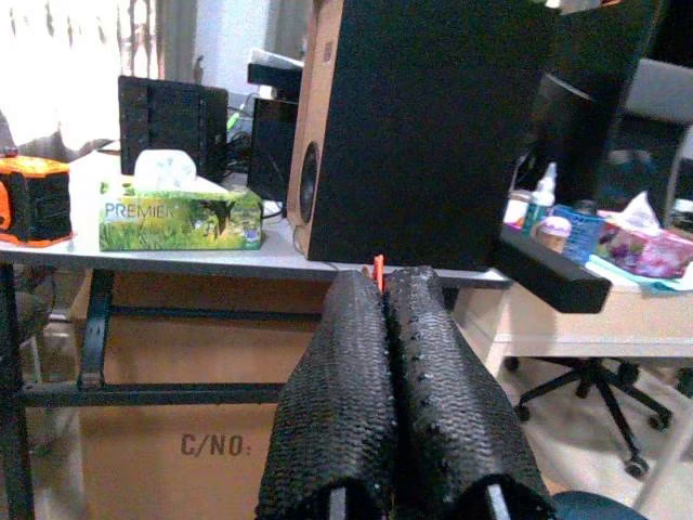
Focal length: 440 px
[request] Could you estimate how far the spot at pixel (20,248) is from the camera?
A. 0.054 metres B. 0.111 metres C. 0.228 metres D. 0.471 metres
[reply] D. 0.471 metres
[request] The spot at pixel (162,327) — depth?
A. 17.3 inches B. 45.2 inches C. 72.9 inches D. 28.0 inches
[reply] D. 28.0 inches
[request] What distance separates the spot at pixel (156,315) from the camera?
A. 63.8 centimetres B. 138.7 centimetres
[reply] A. 63.8 centimetres
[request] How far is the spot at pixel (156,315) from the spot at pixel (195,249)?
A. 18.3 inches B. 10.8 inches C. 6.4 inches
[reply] C. 6.4 inches
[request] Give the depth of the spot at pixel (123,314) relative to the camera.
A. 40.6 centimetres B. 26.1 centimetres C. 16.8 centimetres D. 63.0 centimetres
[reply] D. 63.0 centimetres
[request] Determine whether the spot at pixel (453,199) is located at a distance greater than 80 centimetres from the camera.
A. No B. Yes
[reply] A. No
